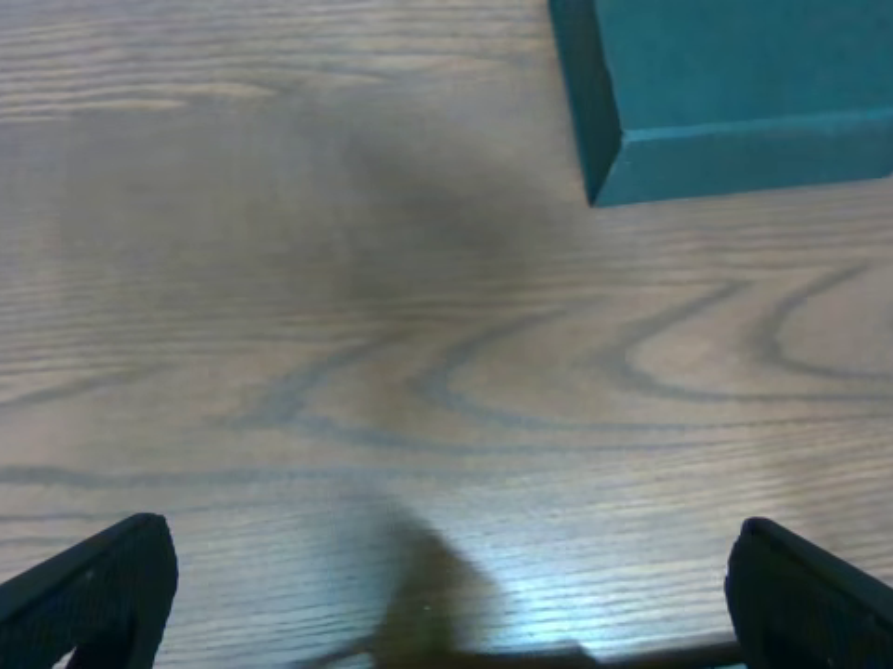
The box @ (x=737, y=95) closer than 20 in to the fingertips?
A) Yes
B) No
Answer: A
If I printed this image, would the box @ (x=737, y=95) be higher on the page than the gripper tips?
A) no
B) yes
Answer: B
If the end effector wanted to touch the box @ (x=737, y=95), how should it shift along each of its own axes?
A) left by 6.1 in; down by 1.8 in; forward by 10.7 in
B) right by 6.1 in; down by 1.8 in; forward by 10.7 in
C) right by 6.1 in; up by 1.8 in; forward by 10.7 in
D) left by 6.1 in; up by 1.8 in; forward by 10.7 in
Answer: C
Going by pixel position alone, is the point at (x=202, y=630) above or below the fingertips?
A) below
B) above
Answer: A
